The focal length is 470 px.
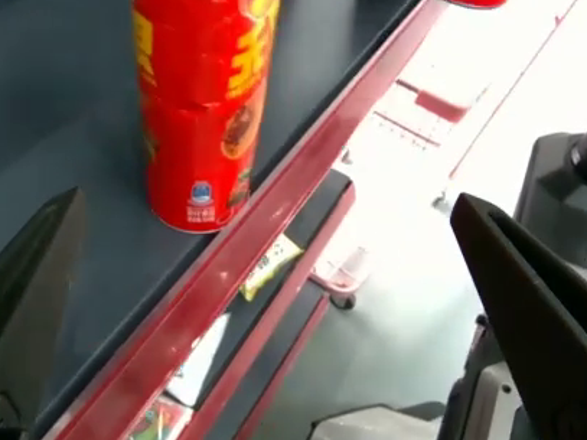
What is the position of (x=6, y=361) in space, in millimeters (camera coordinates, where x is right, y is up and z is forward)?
(-49, -24, 74)

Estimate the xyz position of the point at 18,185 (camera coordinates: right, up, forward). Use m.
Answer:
(-0.176, 0.022, 0.281)

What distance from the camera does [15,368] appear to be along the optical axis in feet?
0.25

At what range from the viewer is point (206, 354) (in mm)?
647

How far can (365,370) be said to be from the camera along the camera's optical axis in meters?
1.28

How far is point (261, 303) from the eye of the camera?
72.6 cm

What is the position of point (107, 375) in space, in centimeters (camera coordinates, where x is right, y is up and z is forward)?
(-9.4, -7.9, 22.7)

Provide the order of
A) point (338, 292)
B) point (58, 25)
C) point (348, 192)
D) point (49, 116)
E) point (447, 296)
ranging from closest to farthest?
point (49, 116) → point (58, 25) → point (348, 192) → point (338, 292) → point (447, 296)

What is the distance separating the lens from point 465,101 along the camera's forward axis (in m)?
0.77

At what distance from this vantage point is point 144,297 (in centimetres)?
24.9

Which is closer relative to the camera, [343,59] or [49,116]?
[49,116]

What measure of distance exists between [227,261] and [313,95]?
0.16 metres

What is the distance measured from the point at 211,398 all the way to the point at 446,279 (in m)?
1.04

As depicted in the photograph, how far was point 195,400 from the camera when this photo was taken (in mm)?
614

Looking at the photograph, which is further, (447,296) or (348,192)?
(447,296)

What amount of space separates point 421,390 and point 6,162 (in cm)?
122.2

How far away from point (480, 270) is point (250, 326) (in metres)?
0.61

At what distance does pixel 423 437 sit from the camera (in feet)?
3.12

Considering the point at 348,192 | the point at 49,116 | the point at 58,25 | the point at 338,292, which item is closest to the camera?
the point at 49,116

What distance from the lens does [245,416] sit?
39.18 inches

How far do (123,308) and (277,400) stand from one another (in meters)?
1.02

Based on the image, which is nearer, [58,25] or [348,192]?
[58,25]
